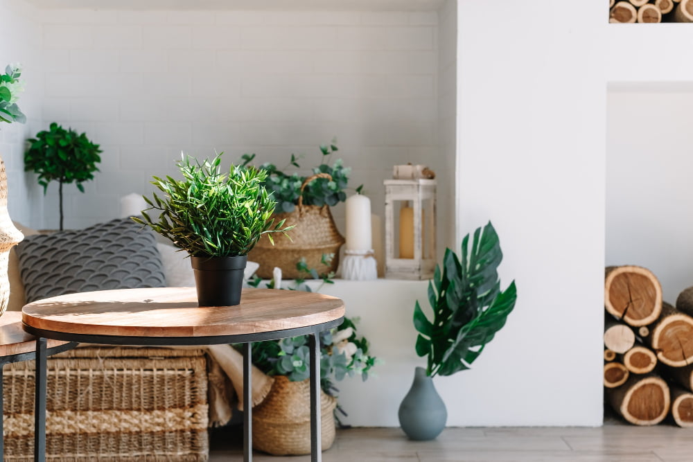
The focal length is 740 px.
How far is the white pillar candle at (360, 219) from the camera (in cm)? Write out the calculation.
Edges: (358, 193), (358, 252)
Real span ≈ 25.8 cm
Span in the image = 252 - 193 = 59 px
Distance from the camera = focal length × real span / span in the image = 740 × 25.8 / 59 = 323.6 cm
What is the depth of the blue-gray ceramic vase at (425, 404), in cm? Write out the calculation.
Edges: (421, 367), (421, 441)
Real span ≈ 30.1 cm
Span in the image = 441 - 367 = 74 px
Distance from the camera = focal length × real span / span in the image = 740 × 30.1 / 74 = 301.0 cm
